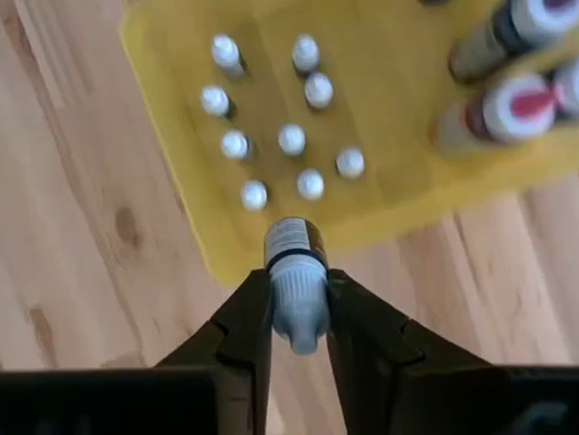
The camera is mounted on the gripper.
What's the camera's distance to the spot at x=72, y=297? approximately 12.5 in
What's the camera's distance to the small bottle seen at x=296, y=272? approximately 4.0 in
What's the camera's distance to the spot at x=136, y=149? approximately 12.0 in
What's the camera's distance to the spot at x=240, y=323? approximately 2.8 in
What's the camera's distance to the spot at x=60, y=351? approximately 12.7 in
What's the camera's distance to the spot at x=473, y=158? approximately 11.5 in
